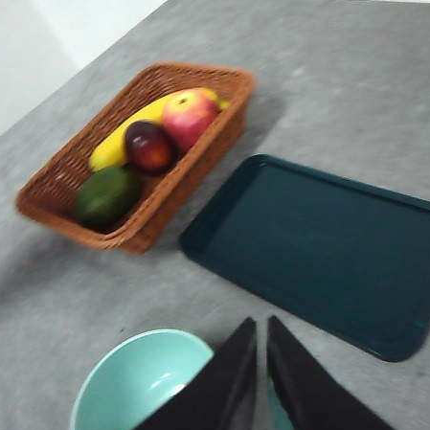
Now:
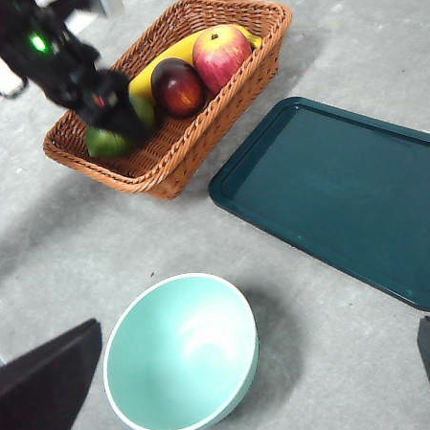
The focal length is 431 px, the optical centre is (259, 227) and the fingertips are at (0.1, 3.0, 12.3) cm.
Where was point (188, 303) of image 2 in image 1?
[157, 359]
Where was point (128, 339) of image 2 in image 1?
[97, 398]
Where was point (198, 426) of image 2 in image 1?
out of view
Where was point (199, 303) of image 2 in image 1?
[168, 358]
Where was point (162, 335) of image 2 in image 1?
[131, 393]
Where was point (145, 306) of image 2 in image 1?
[113, 364]
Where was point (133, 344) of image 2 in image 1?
[102, 403]
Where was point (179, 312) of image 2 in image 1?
[148, 369]
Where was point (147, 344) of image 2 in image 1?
[115, 402]
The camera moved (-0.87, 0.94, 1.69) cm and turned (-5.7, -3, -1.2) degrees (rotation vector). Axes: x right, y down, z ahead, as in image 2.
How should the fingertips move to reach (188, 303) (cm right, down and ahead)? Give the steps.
Same point in image 1: (157, 359)
Lens distortion: small
Corrected for the turn = (157, 359) rotated by (5.7, 3, 1.2) degrees = (181, 310)
Shift in x = 181 − 188 = -7 px, too small to triangulate
Depth ≈ 36.8 cm
Right of the camera = (x − centre x) × depth / focal length = (188 − 259) × 36.8 / 431 = -6.1 cm
Down from the camera = (y − centre y) × depth / focal length = (303 − 227) × 36.8 / 431 = 6.5 cm
From the fingertips = (right, down, depth) − fingertips = (-6.1, 6.5, 36.8) − (0.1, 3.0, 12.3) = (-6.2, 3.5, 24.5) cm
Between the fingers? no
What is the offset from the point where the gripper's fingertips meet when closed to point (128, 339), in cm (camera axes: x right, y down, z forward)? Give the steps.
Same point in image 1: (97, 398)
Lens distortion: small
Corrected for the turn = (97, 398) rotated by (5.7, 3, 1.2) degrees = (124, 345)
Shift in y = 345 − 339 = 6 px, too small to triangulate
Depth ≈ 34.4 cm
Right of the camera = (x − centre x) × depth / focal length = (128 − 259) × 34.4 / 431 = -10.5 cm
Down from the camera = (y − centre y) × depth / focal length = (339 − 227) × 34.4 / 431 = 8.9 cm
From the fingertips = (right, down, depth) − fingertips = (-10.5, 8.9, 34.4) − (0.1, 3.0, 12.3) = (-10.6, 5.9, 22.1) cm
Between the fingers? no
